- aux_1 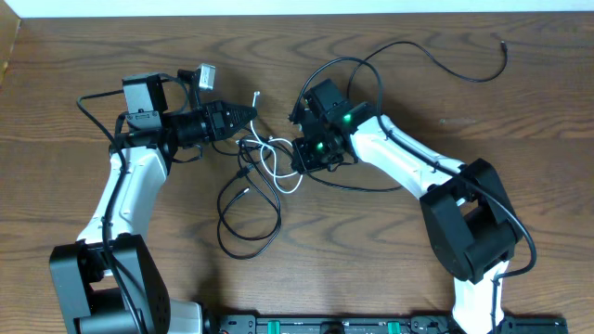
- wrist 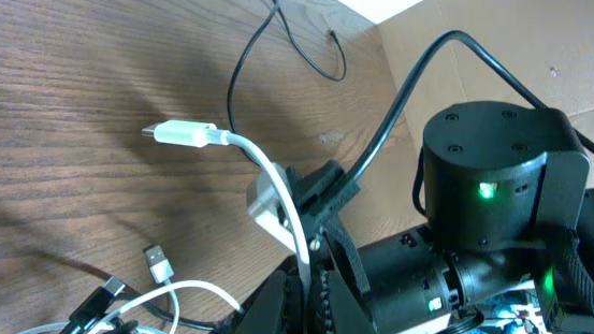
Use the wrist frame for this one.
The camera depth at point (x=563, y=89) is 79 cm.
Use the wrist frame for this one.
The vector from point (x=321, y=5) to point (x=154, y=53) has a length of 47 cm.
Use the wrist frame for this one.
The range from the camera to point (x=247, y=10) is 47 cm.
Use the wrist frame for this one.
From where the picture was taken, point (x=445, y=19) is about 90 cm away.
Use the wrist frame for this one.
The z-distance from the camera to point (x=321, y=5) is 70 cm.
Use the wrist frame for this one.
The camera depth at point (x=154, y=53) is 32 cm.
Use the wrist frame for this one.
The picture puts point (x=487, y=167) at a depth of 15 cm.
